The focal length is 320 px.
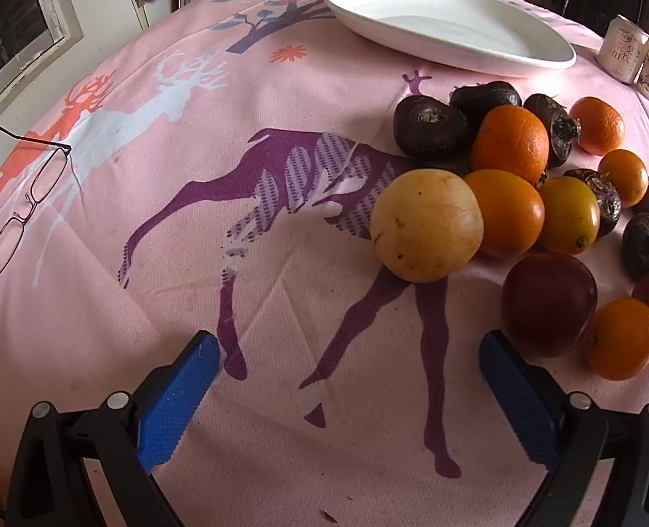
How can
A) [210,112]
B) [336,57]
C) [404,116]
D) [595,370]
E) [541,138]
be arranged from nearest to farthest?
1. [595,370]
2. [541,138]
3. [404,116]
4. [210,112]
5. [336,57]

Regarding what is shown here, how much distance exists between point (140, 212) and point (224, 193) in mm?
51

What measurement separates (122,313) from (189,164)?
92mm

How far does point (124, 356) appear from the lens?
115 mm

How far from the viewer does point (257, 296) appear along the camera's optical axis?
0.418 ft

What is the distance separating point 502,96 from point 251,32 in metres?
0.261

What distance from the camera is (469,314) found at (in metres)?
0.118

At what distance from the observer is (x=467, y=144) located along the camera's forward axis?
0.144 meters

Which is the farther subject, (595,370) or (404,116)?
(404,116)

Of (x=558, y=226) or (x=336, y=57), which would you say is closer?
(x=558, y=226)

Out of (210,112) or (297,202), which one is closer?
(297,202)

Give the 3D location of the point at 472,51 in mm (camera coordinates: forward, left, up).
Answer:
(159, -96, 140)

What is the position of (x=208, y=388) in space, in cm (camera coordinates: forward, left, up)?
(10.3, 4.2, -4.5)

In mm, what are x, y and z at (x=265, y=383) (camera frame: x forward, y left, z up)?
(110, 22, -44)

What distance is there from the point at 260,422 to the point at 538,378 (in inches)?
3.64

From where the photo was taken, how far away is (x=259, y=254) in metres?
0.137

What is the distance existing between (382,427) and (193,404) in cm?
6.4

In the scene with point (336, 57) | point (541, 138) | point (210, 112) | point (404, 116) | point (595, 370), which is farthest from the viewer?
point (336, 57)

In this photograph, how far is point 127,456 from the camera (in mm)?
50

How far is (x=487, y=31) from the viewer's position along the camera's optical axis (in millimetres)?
250

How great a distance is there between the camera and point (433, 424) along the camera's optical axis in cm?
9.8

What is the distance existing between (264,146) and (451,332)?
136 millimetres

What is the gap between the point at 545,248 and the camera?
0.119 meters
